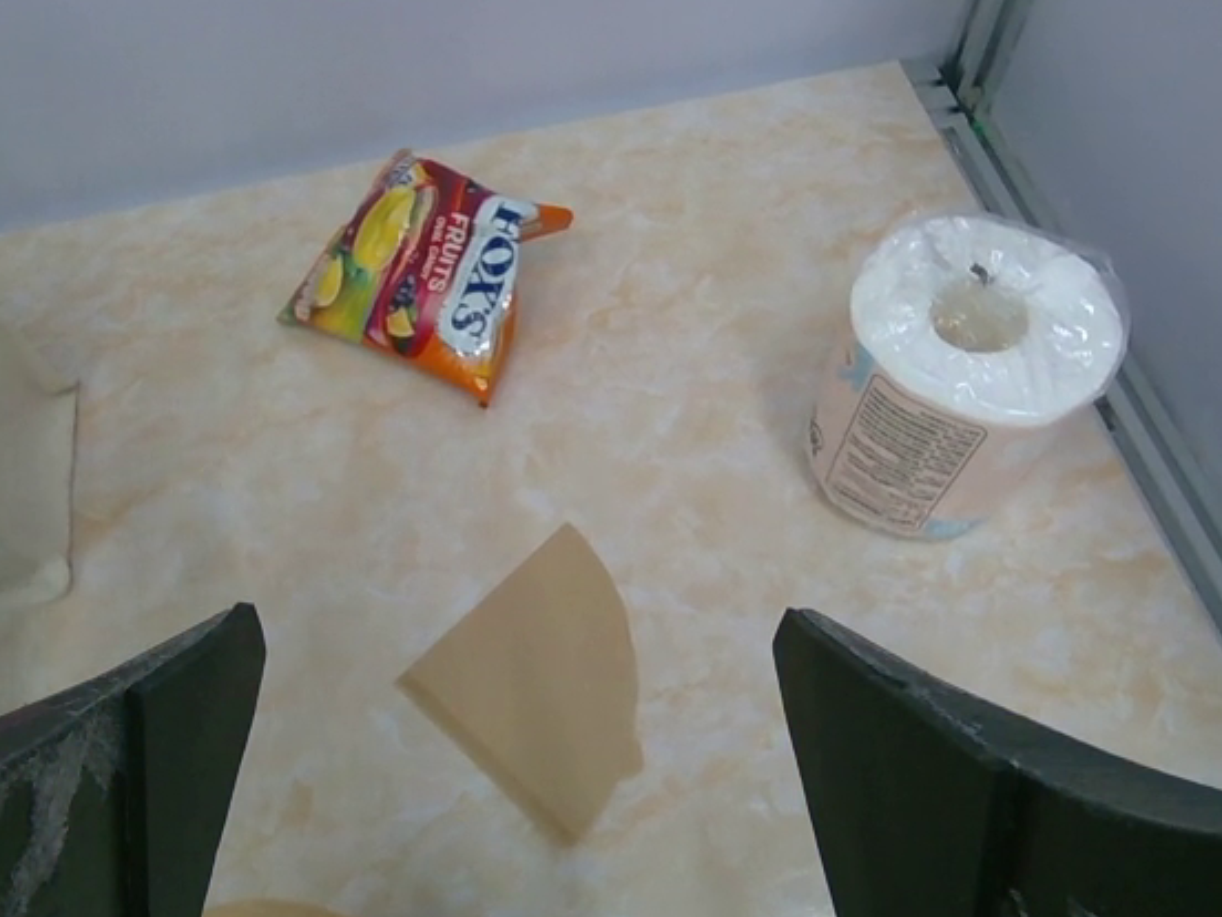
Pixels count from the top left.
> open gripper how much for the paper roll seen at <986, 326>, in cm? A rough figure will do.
9
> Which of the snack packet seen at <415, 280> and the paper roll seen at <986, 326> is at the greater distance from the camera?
snack packet
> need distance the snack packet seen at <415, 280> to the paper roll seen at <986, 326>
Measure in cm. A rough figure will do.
29
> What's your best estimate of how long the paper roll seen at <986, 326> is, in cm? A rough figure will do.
14
